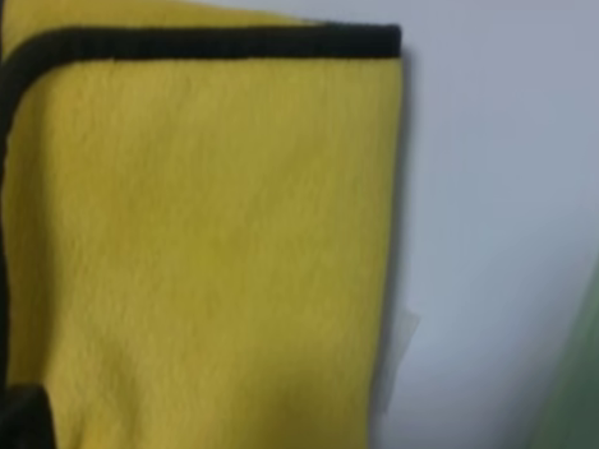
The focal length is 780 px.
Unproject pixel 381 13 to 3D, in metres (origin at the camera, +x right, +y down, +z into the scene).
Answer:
(0.026, -0.067, 0.247)

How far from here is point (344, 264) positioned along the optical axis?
0.796ft

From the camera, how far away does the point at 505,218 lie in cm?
26.6

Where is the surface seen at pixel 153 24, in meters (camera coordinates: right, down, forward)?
(-0.043, -0.059, 0.233)

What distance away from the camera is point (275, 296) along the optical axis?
24.0 centimetres

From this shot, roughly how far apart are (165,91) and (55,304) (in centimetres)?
7.0

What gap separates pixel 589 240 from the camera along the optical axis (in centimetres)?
27.2

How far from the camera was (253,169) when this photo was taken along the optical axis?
0.769 feet

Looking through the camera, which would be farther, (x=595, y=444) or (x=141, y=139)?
(x=595, y=444)

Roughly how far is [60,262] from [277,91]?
0.081 metres

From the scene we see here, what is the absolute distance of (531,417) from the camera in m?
0.282

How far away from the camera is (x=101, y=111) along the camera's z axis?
226mm

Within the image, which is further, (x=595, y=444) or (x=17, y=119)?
(x=595, y=444)

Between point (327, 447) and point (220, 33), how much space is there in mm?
134

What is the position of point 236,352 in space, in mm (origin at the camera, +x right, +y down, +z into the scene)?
(-19, 40, 240)

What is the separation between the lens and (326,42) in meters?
0.236

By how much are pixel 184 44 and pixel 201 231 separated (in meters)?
0.055

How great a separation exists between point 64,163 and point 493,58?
0.139 meters

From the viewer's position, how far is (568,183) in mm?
267

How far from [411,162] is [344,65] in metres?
0.043
